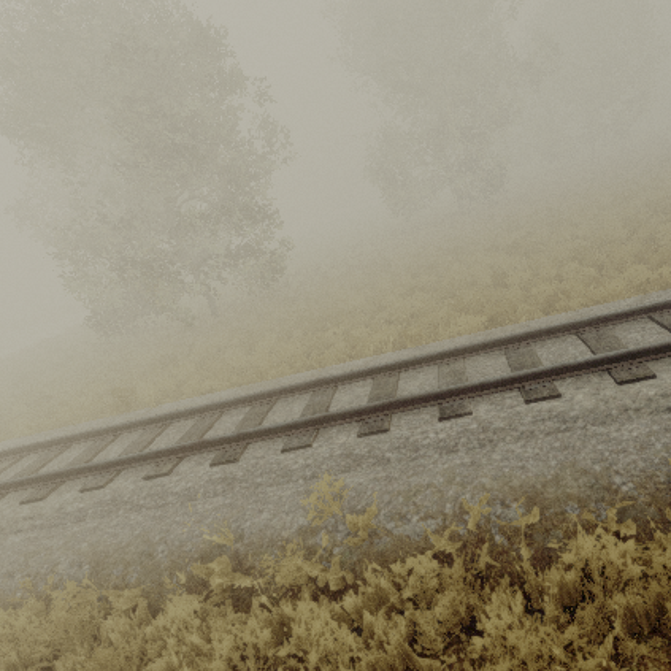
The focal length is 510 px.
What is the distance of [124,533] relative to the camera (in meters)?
6.36

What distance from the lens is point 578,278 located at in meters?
11.9

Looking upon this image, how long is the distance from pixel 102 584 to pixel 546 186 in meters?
34.2

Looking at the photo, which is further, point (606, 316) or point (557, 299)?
point (557, 299)

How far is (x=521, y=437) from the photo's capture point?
5.57 metres

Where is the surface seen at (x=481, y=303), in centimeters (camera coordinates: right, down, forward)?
(337, -69, 1150)

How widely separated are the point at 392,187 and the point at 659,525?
29.0 metres

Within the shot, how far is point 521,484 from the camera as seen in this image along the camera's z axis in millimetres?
4838

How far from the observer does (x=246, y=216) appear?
19.0 meters

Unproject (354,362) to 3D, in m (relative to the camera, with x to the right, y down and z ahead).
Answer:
(0.41, 0.58, 10.17)

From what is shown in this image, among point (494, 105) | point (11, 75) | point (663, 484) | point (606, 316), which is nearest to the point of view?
point (663, 484)

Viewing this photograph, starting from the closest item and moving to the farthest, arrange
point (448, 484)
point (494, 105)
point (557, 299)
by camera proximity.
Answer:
point (448, 484)
point (557, 299)
point (494, 105)

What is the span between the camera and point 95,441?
31.5 feet

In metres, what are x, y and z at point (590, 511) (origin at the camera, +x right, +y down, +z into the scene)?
(2.37, 1.63, 4.38)

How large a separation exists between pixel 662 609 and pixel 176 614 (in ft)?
13.8

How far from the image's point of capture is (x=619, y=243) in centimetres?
1344

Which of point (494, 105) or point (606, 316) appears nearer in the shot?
point (606, 316)

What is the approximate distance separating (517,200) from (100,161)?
22.4m

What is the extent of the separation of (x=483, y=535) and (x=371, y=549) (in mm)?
1113

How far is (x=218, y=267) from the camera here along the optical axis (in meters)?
20.0

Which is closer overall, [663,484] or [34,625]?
[663,484]

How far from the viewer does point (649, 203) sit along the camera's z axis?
17.6 metres

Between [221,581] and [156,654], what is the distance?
2.64ft
